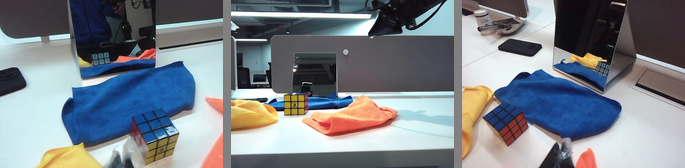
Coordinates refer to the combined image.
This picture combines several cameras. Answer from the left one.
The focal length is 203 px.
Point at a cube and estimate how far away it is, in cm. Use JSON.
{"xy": [155, 134], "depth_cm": 30.7}
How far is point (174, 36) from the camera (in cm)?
71.1
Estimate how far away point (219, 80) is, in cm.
52.8
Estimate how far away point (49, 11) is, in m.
0.554
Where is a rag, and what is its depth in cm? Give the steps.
Location: (129, 100)
Opposite edges: (63, 122), (195, 85)
Size in pixels = sqrt((195 - 63)**2 + (122 - 85)**2) = 137 px
Real size ~ 29.5 cm
Distance = focal length * real size / size in pixels = 203 * 29.5 / 137 = 43.7 cm
